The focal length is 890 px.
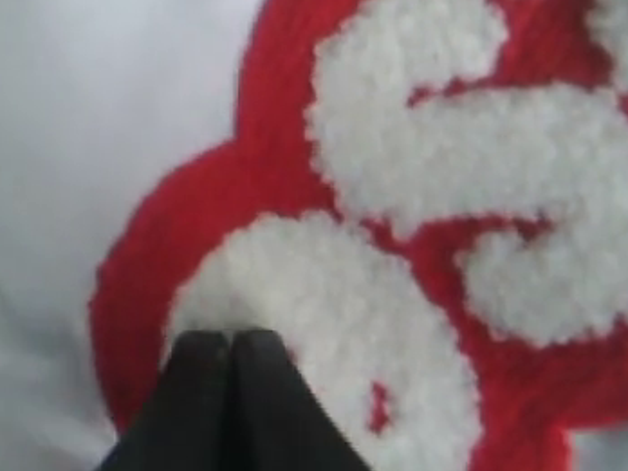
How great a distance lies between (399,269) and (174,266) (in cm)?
3.2

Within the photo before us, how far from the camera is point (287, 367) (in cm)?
10.6

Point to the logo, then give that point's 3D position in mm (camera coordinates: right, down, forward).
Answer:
(498, 168), at (25, -9, 123)

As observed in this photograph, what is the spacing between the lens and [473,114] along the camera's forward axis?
0.123 meters

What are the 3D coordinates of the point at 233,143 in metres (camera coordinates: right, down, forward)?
(-0.011, -0.013, 0.125)

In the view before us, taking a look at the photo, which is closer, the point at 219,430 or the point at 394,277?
the point at 219,430

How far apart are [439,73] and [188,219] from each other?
0.040 meters

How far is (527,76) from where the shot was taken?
122 millimetres

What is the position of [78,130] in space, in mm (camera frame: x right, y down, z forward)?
(-33, -15, 123)

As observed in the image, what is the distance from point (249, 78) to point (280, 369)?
0.042m

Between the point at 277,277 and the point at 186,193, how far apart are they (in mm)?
17

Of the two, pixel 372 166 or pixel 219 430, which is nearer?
pixel 219 430

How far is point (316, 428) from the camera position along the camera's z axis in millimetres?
93

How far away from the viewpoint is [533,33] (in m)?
0.122

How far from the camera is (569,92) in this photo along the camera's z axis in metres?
0.122

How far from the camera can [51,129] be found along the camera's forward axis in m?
0.122

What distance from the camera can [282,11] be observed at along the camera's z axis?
121mm
